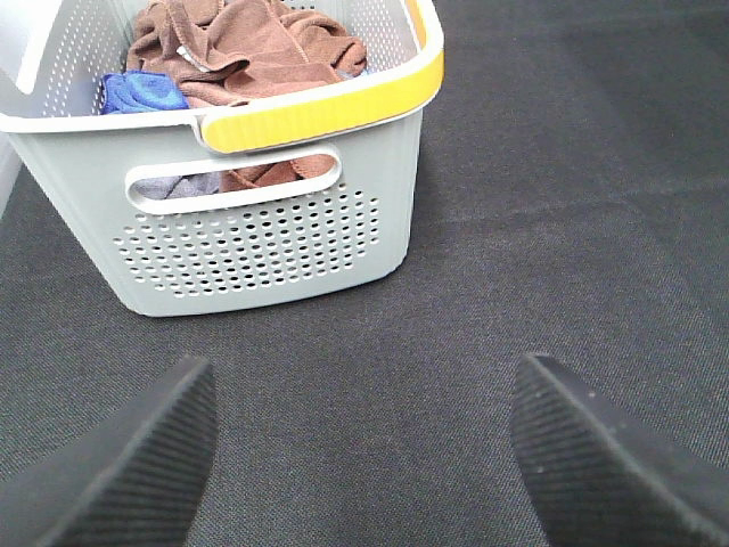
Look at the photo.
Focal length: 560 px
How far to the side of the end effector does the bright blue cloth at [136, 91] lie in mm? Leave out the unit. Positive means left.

187

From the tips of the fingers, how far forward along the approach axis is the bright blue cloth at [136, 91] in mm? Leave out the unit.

400

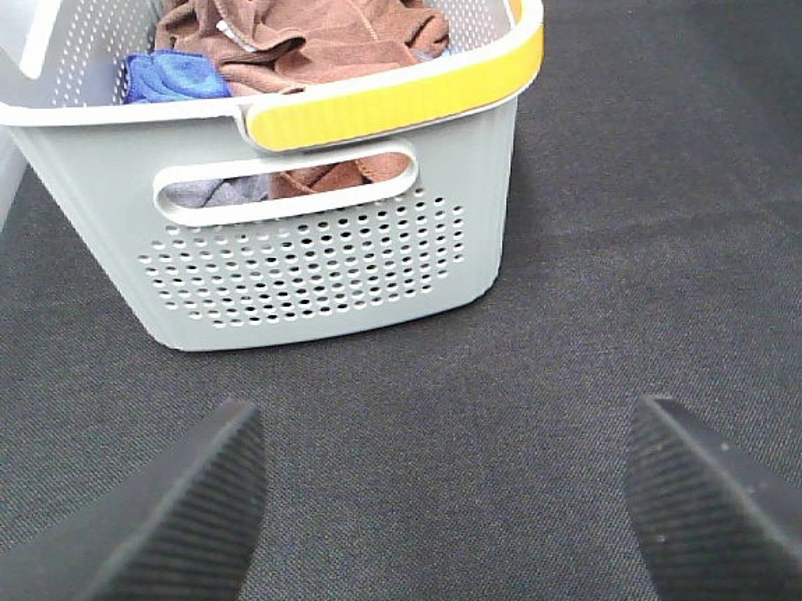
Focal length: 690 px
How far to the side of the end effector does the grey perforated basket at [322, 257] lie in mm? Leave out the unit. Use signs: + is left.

61

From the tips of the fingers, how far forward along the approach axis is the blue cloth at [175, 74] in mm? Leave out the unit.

402

